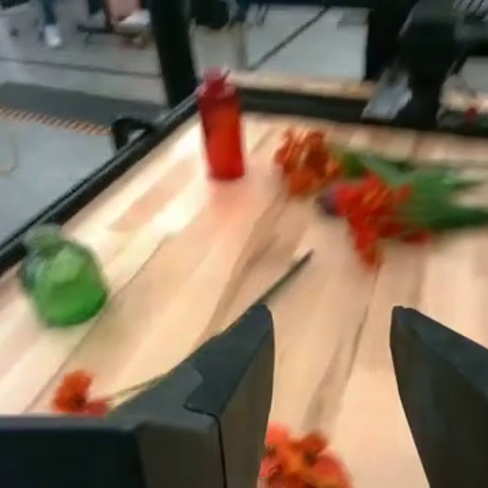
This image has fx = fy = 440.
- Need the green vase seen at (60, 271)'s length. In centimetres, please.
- Somewhere around 8.9 cm.
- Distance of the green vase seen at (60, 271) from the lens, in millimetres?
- The camera is 367 mm from the green vase seen at (60, 271).
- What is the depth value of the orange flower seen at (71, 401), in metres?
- Depth: 0.282 m.
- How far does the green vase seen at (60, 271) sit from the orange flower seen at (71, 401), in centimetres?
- About 12.8 cm.
